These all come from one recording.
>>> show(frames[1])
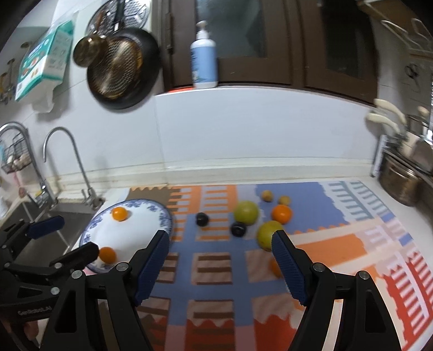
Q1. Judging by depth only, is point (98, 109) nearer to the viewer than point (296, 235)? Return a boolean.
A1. false

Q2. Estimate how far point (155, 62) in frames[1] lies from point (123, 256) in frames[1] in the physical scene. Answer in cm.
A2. Just about 40.8 cm.

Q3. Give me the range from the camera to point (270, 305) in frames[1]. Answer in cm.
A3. 17.0 cm.

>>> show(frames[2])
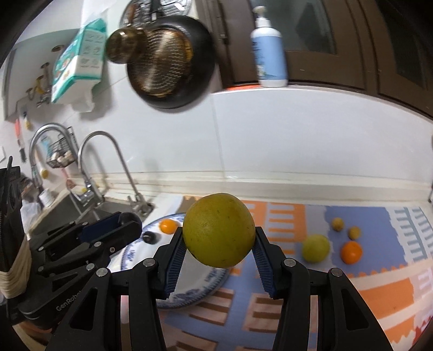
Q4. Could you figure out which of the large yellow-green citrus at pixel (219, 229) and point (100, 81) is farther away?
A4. point (100, 81)

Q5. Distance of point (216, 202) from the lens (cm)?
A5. Roughly 10.3 cm from the viewpoint.

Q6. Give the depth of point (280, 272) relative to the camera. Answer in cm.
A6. Around 7.1 cm.

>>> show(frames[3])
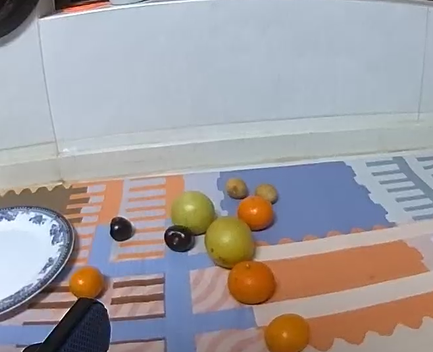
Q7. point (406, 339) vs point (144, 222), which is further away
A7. Point (144, 222) is further.

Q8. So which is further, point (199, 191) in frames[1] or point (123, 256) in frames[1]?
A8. Point (199, 191) in frames[1], it's more distant.

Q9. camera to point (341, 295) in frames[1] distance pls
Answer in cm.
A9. I'd say 5.1 cm.

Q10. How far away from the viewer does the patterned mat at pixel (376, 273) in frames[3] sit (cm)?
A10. Estimated at 36.4 cm.

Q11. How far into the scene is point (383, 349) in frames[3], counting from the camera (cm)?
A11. Its depth is about 28.1 cm.

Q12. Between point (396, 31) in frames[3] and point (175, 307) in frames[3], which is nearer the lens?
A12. That's point (175, 307) in frames[3].

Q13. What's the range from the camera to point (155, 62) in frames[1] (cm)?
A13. 31.6 cm.

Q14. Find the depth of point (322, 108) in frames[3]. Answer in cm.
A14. 59.4 cm from the camera.

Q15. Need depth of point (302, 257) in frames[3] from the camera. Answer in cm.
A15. Close to 39.9 cm.

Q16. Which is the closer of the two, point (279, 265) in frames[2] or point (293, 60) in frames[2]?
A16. Closer: point (279, 265) in frames[2]

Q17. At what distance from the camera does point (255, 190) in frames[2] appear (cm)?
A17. Estimated at 38.6 cm.

